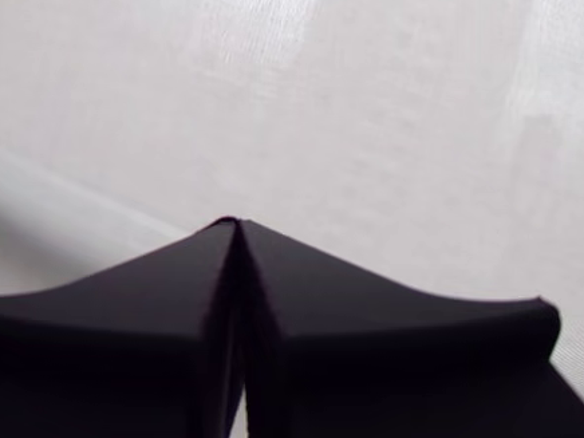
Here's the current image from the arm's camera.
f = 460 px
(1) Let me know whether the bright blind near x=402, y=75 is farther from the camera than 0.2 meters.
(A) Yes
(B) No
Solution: (A) Yes
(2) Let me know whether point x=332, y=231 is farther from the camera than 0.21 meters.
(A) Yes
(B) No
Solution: (A) Yes
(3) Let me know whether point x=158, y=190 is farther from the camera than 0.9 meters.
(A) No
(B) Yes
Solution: (A) No
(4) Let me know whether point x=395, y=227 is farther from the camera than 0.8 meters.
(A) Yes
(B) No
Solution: (B) No
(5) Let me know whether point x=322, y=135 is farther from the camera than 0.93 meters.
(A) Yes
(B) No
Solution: (B) No
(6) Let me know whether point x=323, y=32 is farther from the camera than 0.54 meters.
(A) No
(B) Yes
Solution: (A) No
